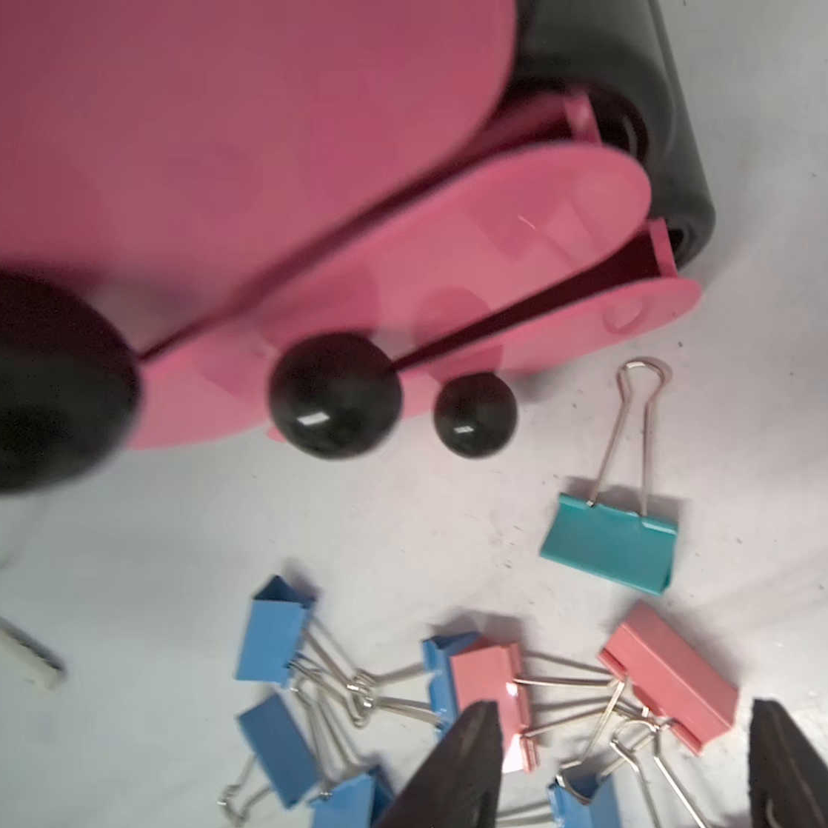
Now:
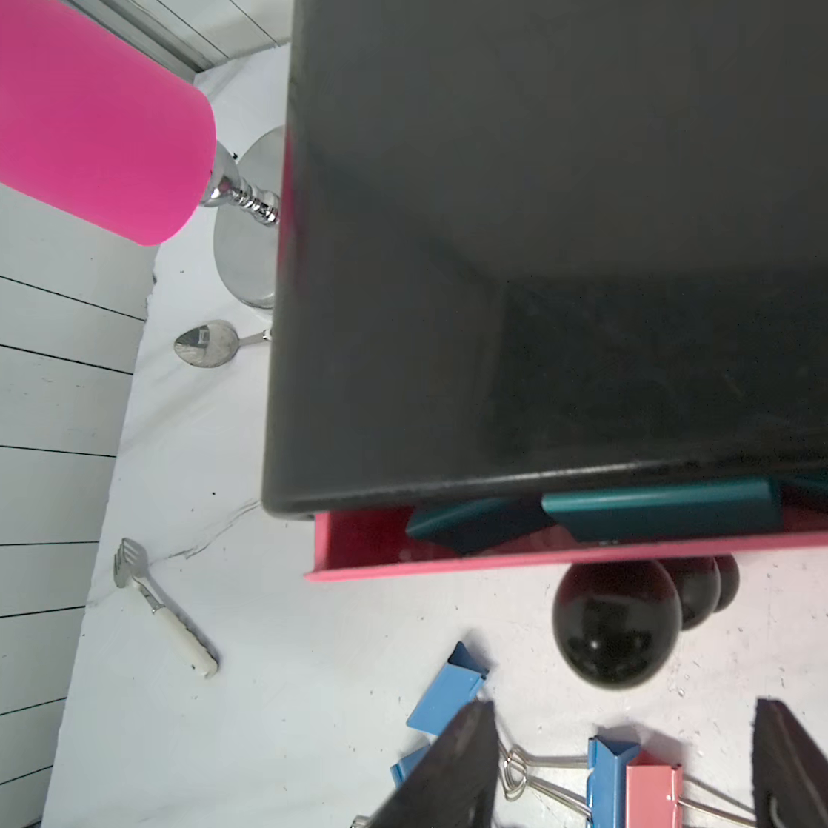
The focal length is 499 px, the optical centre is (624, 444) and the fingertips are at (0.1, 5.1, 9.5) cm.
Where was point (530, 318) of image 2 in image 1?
out of view
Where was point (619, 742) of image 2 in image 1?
[453, 635]
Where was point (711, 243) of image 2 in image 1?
out of view
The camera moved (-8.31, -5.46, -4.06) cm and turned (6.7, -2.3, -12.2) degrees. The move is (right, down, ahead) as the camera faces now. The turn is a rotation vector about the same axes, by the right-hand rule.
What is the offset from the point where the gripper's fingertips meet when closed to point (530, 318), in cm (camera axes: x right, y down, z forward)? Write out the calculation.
Same point in image 1: out of view, so can't triangulate
Estimated depth ≈ 10.4 cm
Right of the camera = (x − centre x) × depth / focal length = (530 − 624) × 10.4 / 499 = -2.0 cm
Down from the camera = (y − centre y) × depth / focal length = (318 − 444) × 10.4 / 499 = -2.6 cm
From the fingertips = (right, down, depth) − fingertips = (-2.0, -2.6, 10.4) − (0.1, 5.1, 9.5) = (-2.1, -7.7, 0.9) cm
Between the fingers? no
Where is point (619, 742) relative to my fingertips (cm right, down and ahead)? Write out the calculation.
Same point in image 1: (453, 635)
Lens distortion: small
Corrected for the turn = (453, 635) rotated by (-6.7, 2.3, 12.2) degrees = (423, 661)
Shift in x = 423 − 619 = -196 px
Pixels from centre = 423 − 624 = -201 px
Depth = (focal length × move right − pixels from centre × move ahead) / shift = (499 × (-8.31) − (-201) × (-4.06)) / (-196) = (-4146.69 − 816.06) / (-196) = -4962.75 / (-196) = 25.3 cm
Right of the camera ≈ -0.2 cm
Down from the camera ≈ 14.0 cm
From the fingertips = (right, down, depth) − fingertips = (-0.2, 14.0, 25.3) − (0.1, 5.1, 9.5) = (-0.3, 8.9, 15.8) cm
Between the fingers? no
